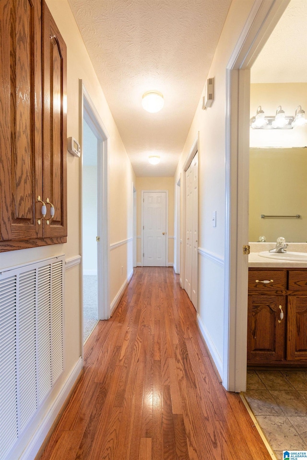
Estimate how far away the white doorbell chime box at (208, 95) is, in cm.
178.5
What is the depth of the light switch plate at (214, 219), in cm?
176.5
